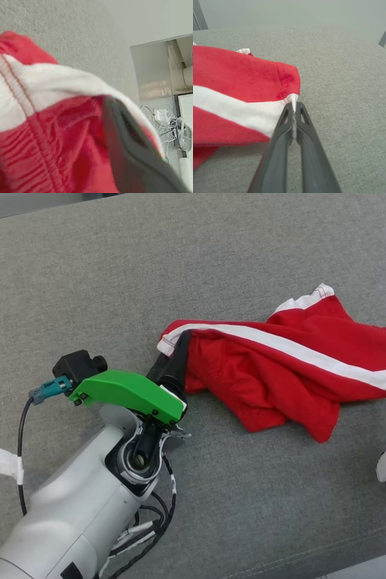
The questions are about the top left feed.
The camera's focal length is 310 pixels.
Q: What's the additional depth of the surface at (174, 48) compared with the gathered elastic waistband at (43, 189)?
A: About 449.1 cm
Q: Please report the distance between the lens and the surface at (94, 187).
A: About 11.4 cm
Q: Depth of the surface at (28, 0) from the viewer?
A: About 21.3 cm
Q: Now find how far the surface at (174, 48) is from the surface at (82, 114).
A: About 466.2 cm
